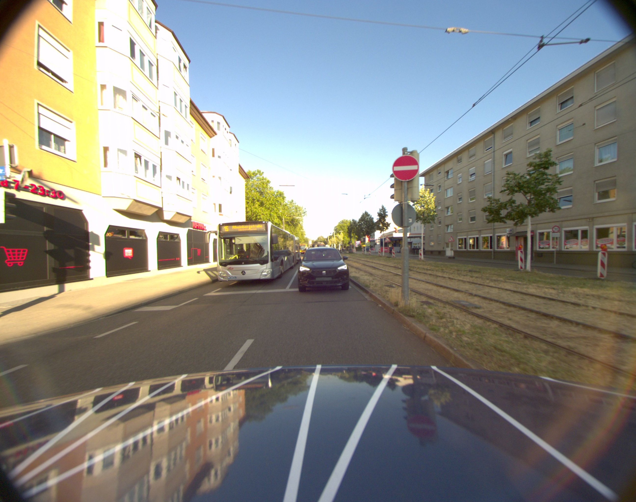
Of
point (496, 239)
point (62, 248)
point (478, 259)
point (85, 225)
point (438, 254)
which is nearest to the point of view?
point (62, 248)

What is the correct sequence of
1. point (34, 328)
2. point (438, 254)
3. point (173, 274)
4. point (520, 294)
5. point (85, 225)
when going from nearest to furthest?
point (34, 328)
point (520, 294)
point (85, 225)
point (173, 274)
point (438, 254)

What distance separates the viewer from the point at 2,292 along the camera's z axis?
6802 mm

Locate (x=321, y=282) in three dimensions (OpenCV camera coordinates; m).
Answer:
(0.07, 1.05, 7.94)

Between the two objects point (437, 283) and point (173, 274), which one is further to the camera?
point (173, 274)

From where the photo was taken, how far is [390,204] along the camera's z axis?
17.9 ft

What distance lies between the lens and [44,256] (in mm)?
7940

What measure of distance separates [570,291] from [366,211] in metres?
35.7

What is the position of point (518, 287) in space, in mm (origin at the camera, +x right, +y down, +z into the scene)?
(7741, 1330, 8698)

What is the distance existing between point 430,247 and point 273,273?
35249 mm

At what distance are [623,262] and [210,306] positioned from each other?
2529cm

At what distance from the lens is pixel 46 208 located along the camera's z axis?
26.4ft

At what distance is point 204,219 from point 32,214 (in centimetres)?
1314

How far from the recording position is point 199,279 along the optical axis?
513 inches

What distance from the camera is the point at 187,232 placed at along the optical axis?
1749cm

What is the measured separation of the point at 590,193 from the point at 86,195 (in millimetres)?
31064

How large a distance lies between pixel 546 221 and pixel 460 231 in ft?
36.8

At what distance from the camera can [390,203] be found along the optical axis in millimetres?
5434

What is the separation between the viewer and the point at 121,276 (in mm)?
11262

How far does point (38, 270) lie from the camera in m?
7.76

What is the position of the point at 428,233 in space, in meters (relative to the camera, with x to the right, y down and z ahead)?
(19.07, -3.48, 38.84)

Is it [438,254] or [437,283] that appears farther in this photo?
[438,254]

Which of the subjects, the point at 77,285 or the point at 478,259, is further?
the point at 478,259
